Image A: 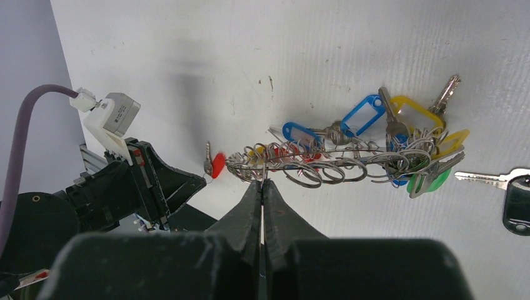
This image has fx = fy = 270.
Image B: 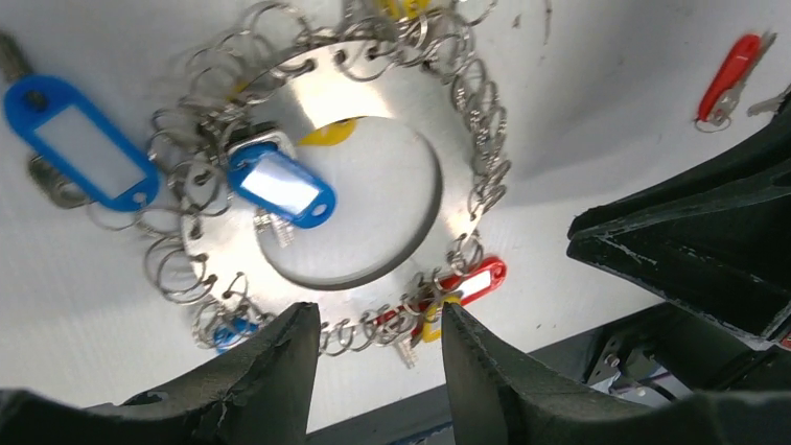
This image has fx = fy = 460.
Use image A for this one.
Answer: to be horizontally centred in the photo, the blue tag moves left.
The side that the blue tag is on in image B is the left.
